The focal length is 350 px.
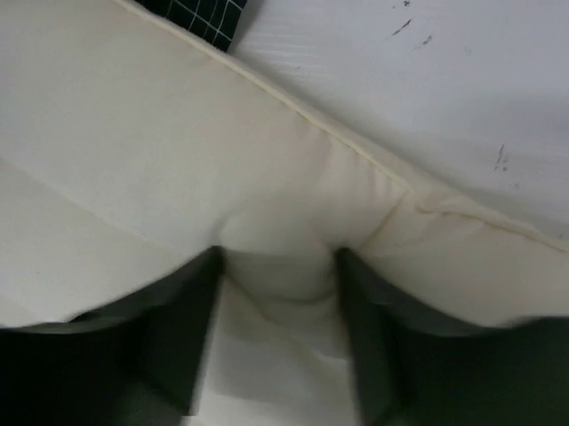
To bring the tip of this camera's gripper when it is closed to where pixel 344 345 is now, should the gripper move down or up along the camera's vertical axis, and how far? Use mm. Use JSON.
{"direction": "down", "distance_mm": 37}

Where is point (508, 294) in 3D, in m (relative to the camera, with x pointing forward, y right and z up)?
(0.139, 0.087, -0.034)

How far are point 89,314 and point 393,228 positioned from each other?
0.110 m

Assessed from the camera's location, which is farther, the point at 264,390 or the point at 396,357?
the point at 264,390

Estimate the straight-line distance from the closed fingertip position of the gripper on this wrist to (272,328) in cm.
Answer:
3.2

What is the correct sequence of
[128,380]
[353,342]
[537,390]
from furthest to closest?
[353,342]
[128,380]
[537,390]

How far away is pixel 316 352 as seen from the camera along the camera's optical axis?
14.7 cm

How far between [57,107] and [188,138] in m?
0.062

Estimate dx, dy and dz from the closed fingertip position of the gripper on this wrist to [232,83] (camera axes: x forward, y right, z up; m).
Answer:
(0.001, -0.020, 0.074)

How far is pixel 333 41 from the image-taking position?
17.0 centimetres

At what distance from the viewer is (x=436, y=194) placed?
0.141 m

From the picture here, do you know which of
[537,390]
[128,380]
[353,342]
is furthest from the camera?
[353,342]

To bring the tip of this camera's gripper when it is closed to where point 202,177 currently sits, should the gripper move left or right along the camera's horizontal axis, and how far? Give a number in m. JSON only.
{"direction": "left", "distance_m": 0.032}

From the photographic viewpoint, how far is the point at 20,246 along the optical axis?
0.524 feet

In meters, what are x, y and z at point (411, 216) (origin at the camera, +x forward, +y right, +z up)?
(0.143, 0.049, -0.002)

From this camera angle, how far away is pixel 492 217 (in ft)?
0.461

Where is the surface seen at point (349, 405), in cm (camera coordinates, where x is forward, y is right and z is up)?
(14.3, 2.4, -8.0)

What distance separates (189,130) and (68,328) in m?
0.102

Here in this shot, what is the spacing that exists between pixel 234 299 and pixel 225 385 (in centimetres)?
3.6

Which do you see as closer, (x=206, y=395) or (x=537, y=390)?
(x=537, y=390)

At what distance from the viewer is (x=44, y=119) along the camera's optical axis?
153 millimetres

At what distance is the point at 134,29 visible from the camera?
161 millimetres

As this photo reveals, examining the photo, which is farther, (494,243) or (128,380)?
(494,243)

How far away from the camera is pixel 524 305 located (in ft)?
0.453

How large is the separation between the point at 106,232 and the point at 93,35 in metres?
0.092

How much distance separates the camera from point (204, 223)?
14.7cm

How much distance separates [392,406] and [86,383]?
0.057 meters
